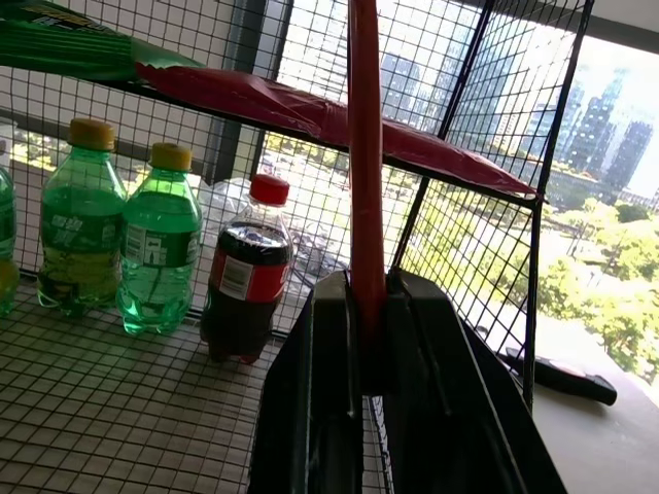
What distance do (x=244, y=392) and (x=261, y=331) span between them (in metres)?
0.049

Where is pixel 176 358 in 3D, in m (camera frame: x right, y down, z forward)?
(-0.119, 0.092, 0.333)

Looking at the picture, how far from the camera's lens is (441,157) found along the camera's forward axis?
15.2 centimetres

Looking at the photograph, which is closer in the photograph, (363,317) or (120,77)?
(363,317)

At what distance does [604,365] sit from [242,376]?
52.3cm

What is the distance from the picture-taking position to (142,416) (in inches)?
10.67

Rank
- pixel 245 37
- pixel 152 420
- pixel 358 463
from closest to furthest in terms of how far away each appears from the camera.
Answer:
pixel 358 463, pixel 152 420, pixel 245 37

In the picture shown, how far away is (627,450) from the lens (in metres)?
0.415

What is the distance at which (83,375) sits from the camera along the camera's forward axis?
28.9 centimetres

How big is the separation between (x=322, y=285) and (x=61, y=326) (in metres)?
0.331

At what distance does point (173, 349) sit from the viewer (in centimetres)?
34.2

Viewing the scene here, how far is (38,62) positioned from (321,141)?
0.108m

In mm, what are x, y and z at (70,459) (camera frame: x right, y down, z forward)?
(-143, 121, 230)

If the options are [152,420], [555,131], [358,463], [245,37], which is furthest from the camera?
[245,37]

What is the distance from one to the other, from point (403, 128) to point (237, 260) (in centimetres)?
18.2

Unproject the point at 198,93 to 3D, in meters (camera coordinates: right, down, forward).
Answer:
(-0.043, -0.054, 0.142)

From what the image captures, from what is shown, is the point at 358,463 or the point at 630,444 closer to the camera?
the point at 358,463

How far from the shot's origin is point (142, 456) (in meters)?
0.243

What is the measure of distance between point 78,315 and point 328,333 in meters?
0.346

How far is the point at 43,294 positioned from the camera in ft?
1.080

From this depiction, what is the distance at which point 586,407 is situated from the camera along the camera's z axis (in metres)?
0.470

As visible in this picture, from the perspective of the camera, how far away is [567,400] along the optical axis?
0.468 m

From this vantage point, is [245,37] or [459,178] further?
[245,37]
